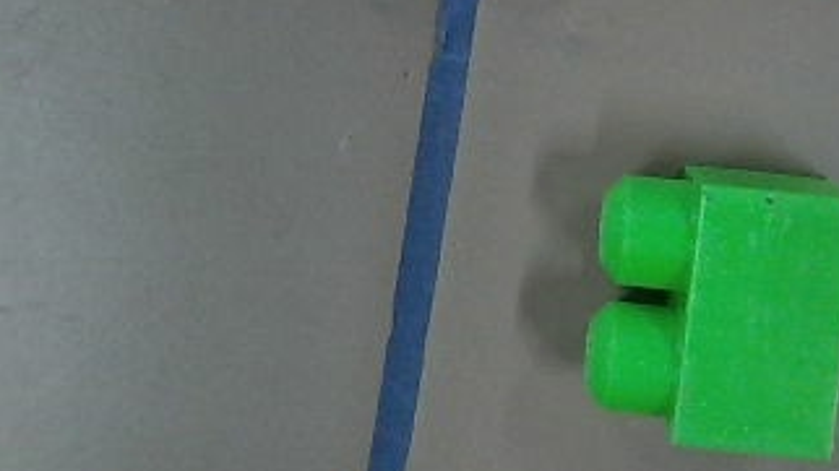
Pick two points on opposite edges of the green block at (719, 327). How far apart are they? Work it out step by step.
True size ≈ 6.4 cm
Edges: (706, 446), (738, 172)
Size in pixels = √((738 - 706)² + (446 - 172)²) = 276 px
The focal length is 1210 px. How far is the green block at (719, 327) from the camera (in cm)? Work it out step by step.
Distance from the camera = focal length × true size / size in pixels = 1210 × 6.4 / 276 = 28.1 cm
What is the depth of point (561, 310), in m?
0.317
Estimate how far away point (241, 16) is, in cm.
31.2
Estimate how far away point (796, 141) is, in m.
0.309
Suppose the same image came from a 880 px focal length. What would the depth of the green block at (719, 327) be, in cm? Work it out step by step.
Distance from the camera = focal length × true size / size in pixels = 880 × 6.4 / 276 = 20.4 cm
